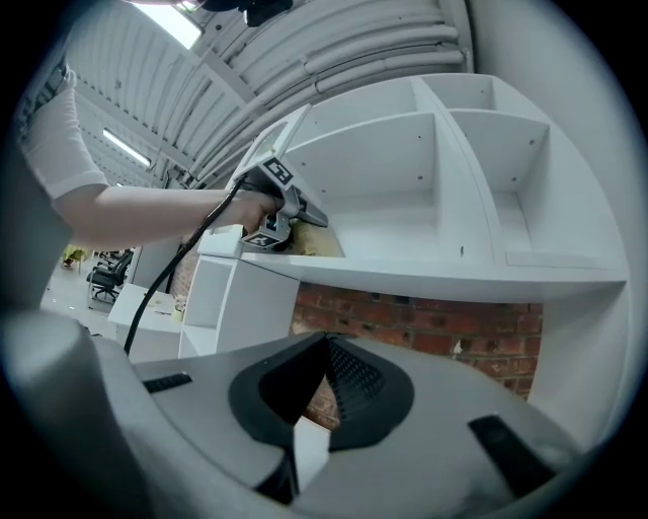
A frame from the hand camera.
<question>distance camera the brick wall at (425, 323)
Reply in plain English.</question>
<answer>Measured from the camera, the brick wall at (425, 323) is 0.356 m away.</answer>
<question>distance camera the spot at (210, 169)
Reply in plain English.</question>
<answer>Measured from the camera, the spot at (210, 169) is 1.677 m away.</answer>
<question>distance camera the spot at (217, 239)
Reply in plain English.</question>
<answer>Measured from the camera, the spot at (217, 239) is 0.372 m away.</answer>
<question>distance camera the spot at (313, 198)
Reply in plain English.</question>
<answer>Measured from the camera, the spot at (313, 198) is 0.517 m away.</answer>
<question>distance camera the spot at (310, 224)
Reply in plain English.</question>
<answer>Measured from the camera, the spot at (310, 224) is 0.313 m away.</answer>
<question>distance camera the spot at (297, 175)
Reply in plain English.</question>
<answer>Measured from the camera, the spot at (297, 175) is 0.440 m away.</answer>
